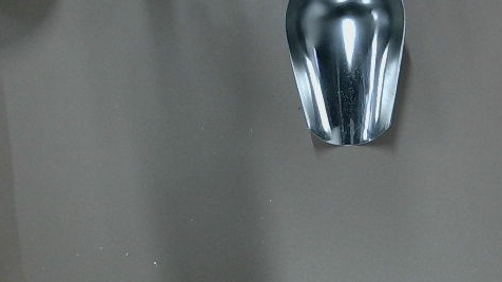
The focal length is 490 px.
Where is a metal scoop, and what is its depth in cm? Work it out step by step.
Position in the image: (344, 7)
Edge pixels: (286, 14), (404, 14)
Size in pixels = 404 − 286 = 118 px
Actual size ≈ 9.5 cm
Distance = focal length × actual size / size in pixels = 490 × 9.5 / 118 = 39.4 cm
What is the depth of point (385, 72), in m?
0.395
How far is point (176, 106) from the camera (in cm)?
43.6
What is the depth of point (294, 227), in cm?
41.6
